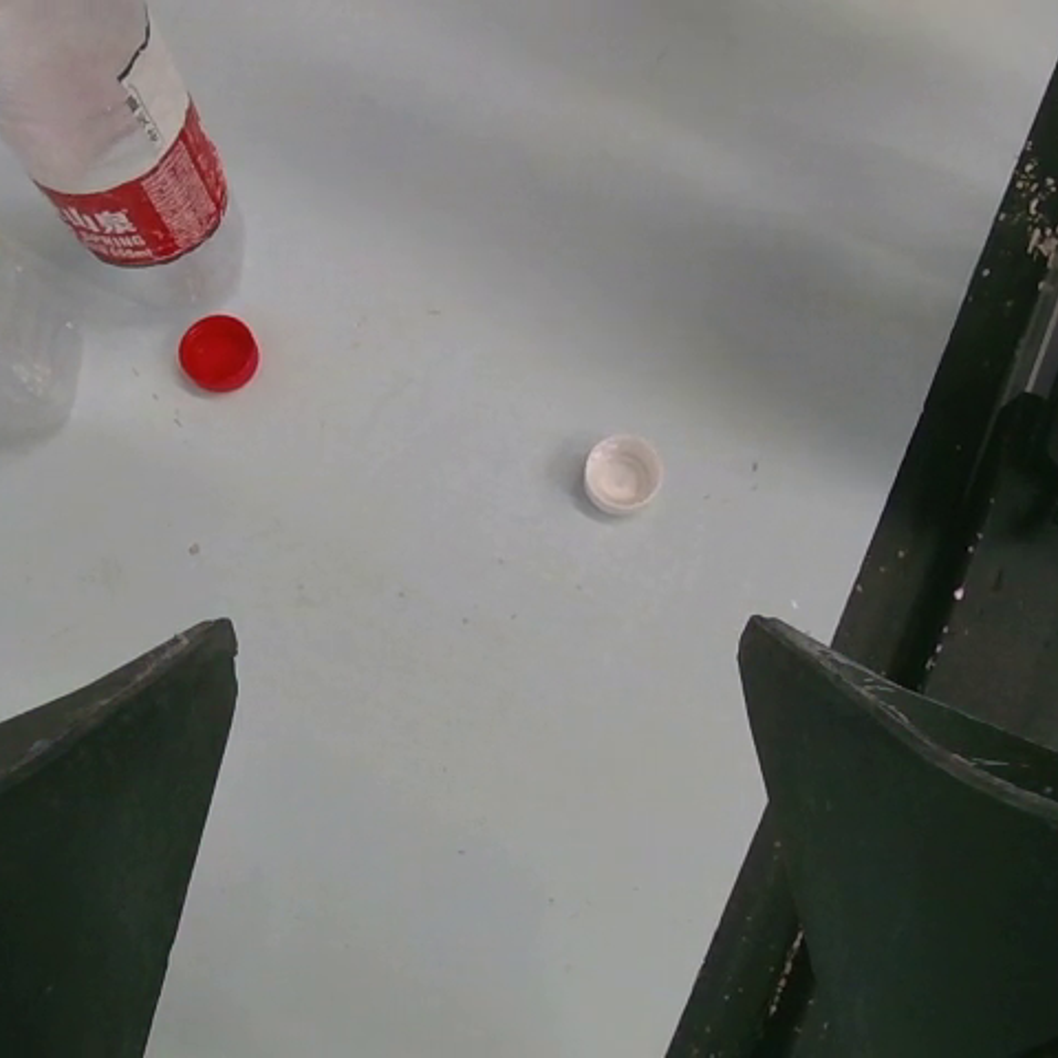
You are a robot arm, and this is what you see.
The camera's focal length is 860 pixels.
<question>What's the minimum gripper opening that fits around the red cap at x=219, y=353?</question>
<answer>3.3 cm.</answer>
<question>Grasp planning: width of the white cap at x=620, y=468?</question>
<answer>3.1 cm.</answer>
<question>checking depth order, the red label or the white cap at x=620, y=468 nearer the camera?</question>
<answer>The red label.</answer>
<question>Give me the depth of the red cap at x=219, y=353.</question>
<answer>36.4 cm.</answer>
